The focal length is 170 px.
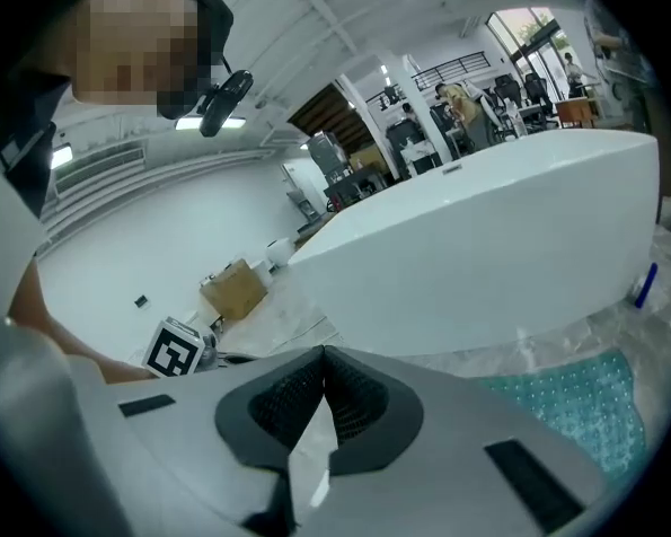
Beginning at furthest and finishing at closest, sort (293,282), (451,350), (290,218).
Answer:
(290,218), (293,282), (451,350)

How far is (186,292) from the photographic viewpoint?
6.841ft

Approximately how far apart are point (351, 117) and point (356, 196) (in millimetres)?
2150

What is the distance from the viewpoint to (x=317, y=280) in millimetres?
588

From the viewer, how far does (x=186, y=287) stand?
2099 millimetres

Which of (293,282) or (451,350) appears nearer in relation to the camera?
(451,350)

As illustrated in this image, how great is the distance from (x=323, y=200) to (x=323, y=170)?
7.941 ft

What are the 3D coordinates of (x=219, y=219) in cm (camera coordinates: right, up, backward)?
(-218.7, 92.4, -274.9)

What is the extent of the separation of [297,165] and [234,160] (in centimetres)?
247.6

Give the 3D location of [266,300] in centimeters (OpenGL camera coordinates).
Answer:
(-93.6, -44.3, -220.0)

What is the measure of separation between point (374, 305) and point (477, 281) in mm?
317

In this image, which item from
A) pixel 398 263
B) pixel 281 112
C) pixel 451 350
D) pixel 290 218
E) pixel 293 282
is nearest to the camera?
pixel 398 263

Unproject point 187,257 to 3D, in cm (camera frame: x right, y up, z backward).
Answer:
(-236.7, 16.2, -219.5)

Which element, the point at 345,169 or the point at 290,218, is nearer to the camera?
the point at 345,169

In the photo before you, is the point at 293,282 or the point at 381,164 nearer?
the point at 293,282

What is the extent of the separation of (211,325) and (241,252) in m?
1.450

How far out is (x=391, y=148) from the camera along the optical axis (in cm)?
279.2

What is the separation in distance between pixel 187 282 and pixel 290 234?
2.589m

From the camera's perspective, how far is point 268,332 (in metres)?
1.433

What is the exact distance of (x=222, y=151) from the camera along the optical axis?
2.605m

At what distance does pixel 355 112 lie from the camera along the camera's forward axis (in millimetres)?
3117

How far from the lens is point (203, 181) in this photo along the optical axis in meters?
2.553

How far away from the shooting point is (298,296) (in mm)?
1784
